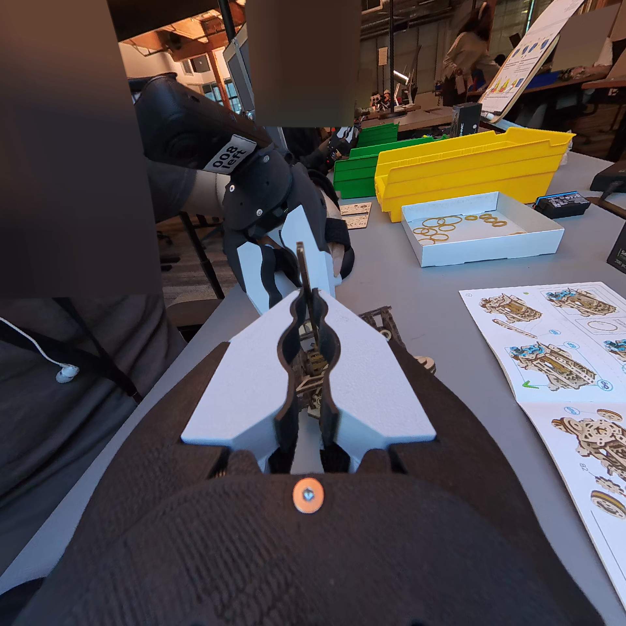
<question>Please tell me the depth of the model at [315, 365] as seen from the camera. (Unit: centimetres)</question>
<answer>18.4</answer>
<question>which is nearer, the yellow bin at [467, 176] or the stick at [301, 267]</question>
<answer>stick</answer>
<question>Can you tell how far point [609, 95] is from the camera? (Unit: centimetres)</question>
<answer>199.2</answer>
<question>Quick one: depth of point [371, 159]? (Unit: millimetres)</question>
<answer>677</answer>
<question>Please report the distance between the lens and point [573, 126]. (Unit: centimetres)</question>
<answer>333.5</answer>
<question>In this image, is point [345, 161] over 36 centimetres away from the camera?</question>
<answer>Yes</answer>
